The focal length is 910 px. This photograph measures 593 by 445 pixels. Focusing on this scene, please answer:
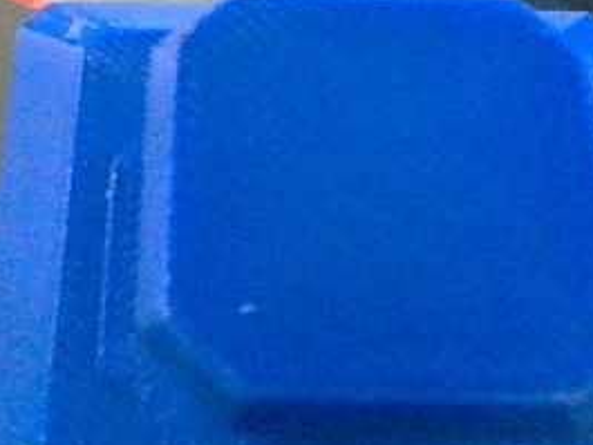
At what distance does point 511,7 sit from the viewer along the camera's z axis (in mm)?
70

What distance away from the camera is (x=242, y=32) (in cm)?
6.3

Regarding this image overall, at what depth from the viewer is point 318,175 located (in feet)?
0.204

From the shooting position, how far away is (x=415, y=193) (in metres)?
0.064

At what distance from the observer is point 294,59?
0.208ft

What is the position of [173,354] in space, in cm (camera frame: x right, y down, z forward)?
(-0.8, 0.9, 6.0)

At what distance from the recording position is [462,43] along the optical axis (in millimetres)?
67

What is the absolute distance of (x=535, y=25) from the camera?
2.70 inches

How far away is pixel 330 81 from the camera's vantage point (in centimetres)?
6.4

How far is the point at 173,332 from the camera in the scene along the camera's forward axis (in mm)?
59
